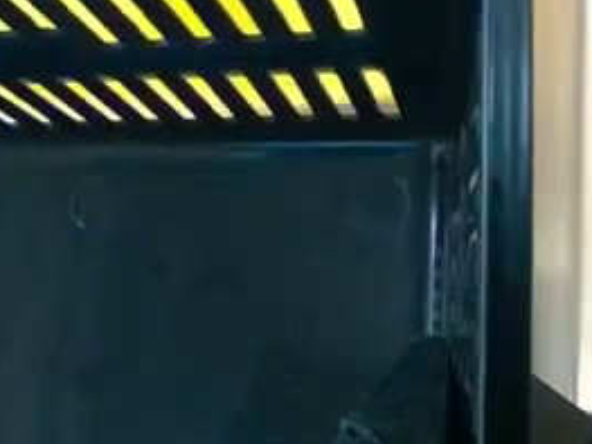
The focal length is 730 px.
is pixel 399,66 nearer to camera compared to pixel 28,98 Yes.
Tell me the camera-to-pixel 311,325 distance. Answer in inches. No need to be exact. About 6 inches.
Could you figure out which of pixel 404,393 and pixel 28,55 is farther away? Pixel 28,55.
